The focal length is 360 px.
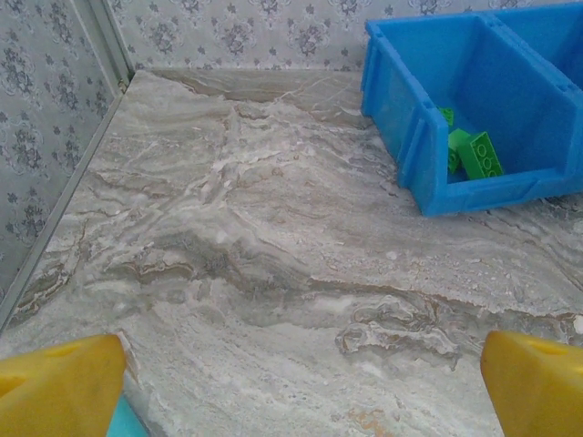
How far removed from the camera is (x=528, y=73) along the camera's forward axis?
1.178 feet

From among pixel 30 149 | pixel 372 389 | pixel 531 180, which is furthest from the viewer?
pixel 30 149

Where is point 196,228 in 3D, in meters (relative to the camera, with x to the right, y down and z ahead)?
(-0.107, 0.010, 0.383)

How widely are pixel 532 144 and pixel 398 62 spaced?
0.530ft

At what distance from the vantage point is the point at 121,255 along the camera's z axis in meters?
0.363

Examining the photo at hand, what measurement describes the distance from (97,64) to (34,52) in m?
0.136

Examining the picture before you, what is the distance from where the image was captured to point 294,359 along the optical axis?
302mm

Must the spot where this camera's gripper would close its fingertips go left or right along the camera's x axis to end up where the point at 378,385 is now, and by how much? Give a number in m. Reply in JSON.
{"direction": "right", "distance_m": 0.066}

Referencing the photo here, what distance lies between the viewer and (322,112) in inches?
19.78

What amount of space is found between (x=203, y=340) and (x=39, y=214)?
0.291 m

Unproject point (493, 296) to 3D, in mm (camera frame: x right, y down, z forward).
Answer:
(187, 73, 337)

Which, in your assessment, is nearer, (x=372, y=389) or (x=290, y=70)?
(x=372, y=389)

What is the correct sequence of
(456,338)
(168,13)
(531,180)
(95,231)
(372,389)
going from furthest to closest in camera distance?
(168,13) > (95,231) > (531,180) > (456,338) > (372,389)

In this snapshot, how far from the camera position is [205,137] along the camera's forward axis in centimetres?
47.1

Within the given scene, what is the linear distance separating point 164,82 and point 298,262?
377 mm

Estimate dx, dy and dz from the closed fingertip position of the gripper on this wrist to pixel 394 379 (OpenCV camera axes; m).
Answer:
(0.080, 0.097, 0.200)

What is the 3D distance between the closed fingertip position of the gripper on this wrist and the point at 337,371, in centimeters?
22.6

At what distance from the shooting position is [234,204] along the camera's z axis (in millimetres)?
403

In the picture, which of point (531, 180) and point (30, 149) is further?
point (30, 149)

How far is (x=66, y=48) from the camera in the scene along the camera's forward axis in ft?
1.571

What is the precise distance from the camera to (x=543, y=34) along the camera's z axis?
1.491 ft

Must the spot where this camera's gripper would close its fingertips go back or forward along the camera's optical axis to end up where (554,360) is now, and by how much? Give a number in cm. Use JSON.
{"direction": "back", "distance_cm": 2.2}

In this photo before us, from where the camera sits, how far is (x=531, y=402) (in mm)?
74

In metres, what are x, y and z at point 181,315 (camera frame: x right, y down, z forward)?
(-0.104, 0.088, 0.325)

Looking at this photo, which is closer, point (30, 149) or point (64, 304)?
point (64, 304)

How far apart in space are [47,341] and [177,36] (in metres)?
0.467

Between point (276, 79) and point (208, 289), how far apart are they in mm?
357
